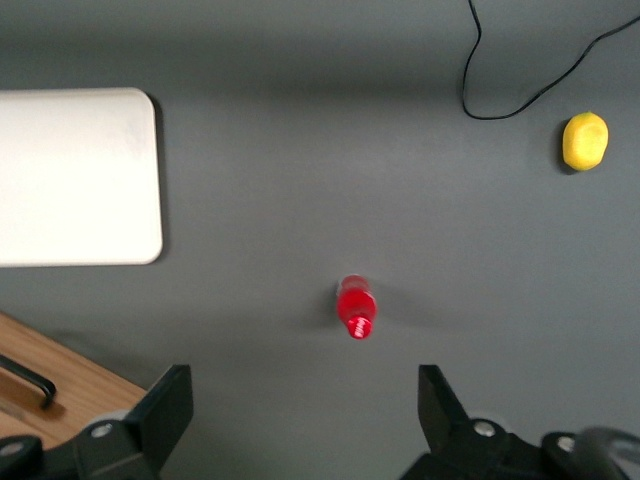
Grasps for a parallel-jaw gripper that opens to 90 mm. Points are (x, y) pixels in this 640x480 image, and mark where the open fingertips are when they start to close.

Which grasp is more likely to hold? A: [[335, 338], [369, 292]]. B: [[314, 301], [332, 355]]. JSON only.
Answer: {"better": "A", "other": "misses"}

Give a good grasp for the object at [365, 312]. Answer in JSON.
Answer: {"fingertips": [[334, 319], [381, 310]]}

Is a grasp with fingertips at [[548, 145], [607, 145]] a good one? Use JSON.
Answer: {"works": true}

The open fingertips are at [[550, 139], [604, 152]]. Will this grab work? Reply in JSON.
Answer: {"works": true}

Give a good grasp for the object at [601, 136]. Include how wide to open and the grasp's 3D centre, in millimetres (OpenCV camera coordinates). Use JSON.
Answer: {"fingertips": [[572, 113], [575, 173]], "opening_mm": 90, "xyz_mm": [372, -144, 571]}

